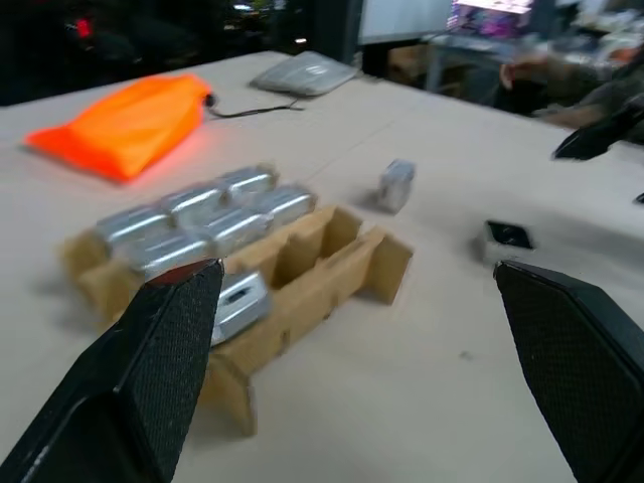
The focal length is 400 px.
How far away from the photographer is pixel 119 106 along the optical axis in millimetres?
403

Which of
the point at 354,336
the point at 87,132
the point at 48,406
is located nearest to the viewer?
the point at 48,406

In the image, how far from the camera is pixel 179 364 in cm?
7.4

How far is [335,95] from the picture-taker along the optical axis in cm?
68.6

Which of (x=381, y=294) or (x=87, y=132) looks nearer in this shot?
(x=381, y=294)

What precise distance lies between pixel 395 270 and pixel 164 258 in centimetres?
15.2

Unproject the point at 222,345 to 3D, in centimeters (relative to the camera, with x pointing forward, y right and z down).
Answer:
(19.5, -4.9, 5.1)

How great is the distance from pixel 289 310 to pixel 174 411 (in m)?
0.15

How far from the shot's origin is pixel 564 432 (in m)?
0.07

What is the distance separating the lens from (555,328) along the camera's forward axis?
0.08 meters

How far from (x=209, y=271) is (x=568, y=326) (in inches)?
3.00

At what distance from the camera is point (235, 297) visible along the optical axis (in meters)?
0.20

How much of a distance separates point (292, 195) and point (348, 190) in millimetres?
130

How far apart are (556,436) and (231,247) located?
0.683 ft

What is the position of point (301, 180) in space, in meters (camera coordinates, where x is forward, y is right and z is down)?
(0.422, -0.022, -0.067)

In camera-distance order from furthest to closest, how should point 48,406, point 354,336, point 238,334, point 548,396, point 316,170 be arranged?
point 316,170 > point 354,336 > point 238,334 > point 548,396 > point 48,406

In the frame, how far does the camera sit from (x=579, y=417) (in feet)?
0.23

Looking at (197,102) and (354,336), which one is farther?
(197,102)

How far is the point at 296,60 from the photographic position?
725mm

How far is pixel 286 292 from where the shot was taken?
23.1 cm

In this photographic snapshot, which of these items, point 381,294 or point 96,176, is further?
point 96,176

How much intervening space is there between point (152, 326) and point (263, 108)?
56.9 centimetres

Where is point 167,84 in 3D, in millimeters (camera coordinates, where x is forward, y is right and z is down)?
(456, -179, -185)
